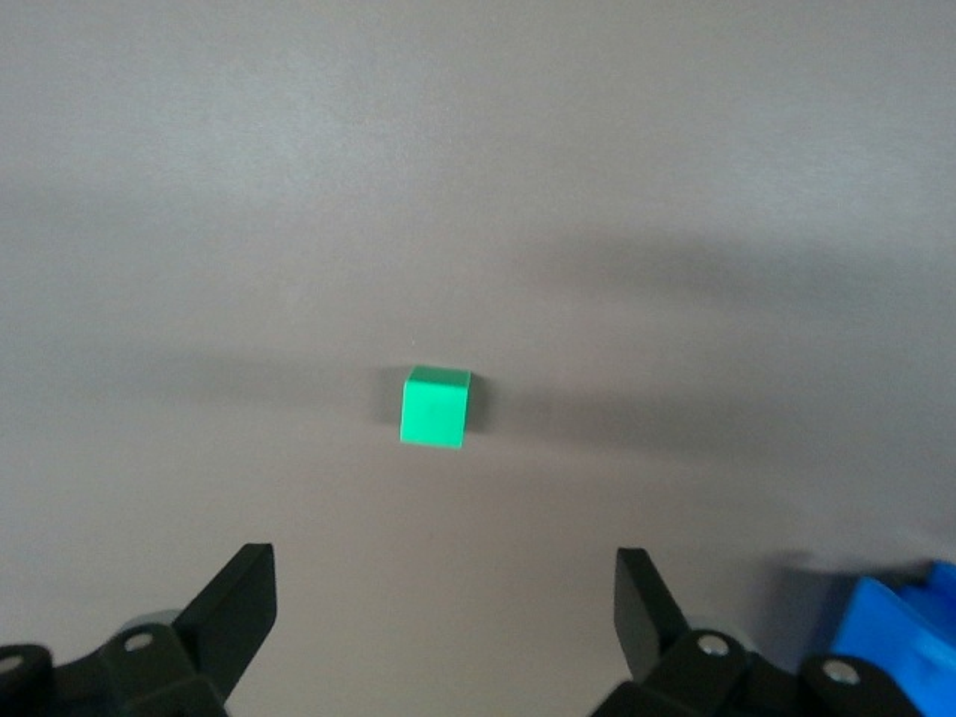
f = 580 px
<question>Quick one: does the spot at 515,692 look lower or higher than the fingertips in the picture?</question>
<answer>lower</answer>
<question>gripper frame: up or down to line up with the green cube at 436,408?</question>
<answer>up</answer>
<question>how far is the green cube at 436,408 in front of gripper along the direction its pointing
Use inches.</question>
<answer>6.2 in</answer>
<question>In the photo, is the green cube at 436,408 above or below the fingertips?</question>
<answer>above</answer>
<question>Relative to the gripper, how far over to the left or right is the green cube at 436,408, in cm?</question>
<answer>1.5 cm left</answer>
